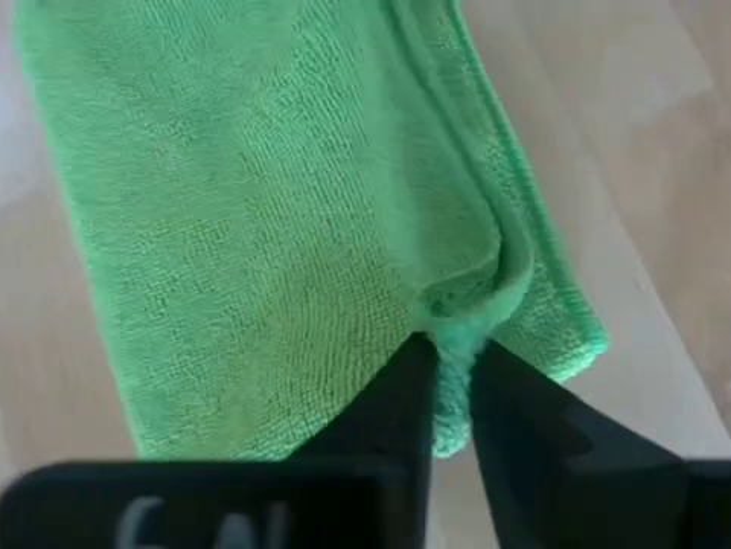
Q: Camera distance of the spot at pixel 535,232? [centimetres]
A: About 15.0 centimetres.
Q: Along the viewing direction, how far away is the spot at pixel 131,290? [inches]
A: About 7.0 inches.
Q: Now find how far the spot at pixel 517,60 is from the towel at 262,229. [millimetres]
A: About 105 millimetres.
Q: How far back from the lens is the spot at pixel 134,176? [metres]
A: About 0.182 metres.
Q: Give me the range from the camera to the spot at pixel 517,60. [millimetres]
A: About 165 millimetres.
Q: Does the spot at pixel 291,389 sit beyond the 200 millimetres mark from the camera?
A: No.
